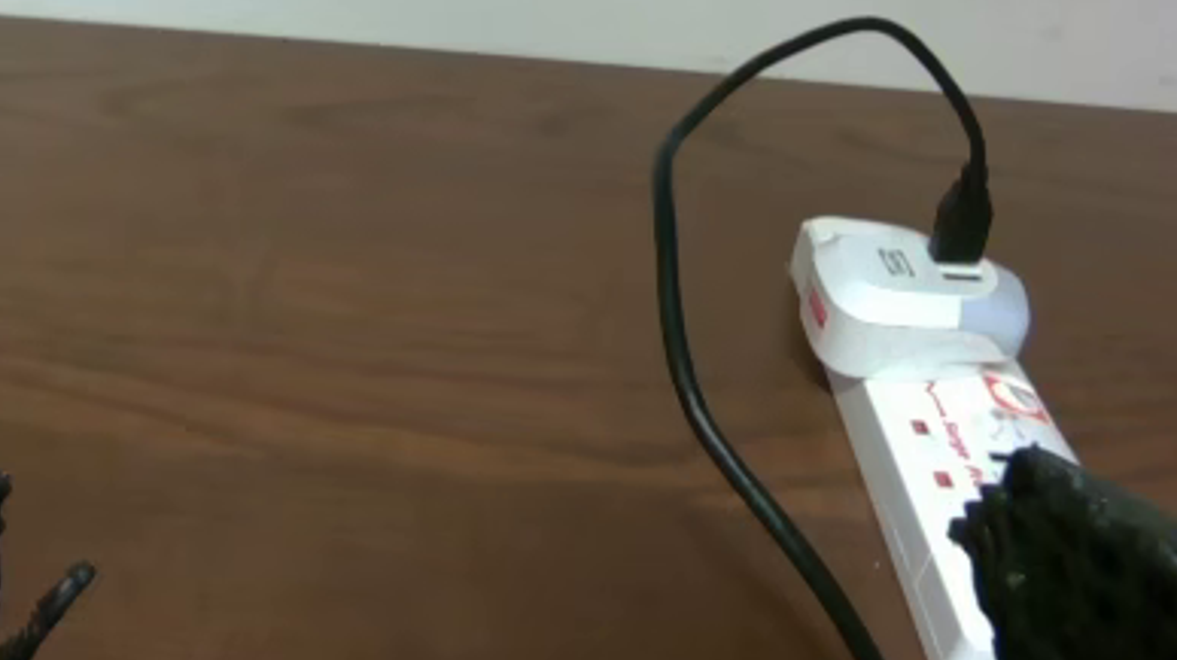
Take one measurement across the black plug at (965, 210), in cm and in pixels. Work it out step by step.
True size ~ 3.4 cm
Opposite edges: (953, 263), (976, 169)
Size in the image = sqrt((976 - 953)**2 + (263 - 169)**2) = 97 px
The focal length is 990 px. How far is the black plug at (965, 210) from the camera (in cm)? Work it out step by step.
Depth = focal length * true size / size in the image = 990 * 3.4 / 97 = 34.7 cm
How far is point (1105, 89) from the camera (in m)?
0.599
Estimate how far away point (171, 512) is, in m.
0.303
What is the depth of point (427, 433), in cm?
33.6
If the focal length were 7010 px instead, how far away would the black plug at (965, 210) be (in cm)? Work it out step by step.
Depth = focal length * true size / size in the image = 7010 * 3.4 / 97 = 245.7 cm
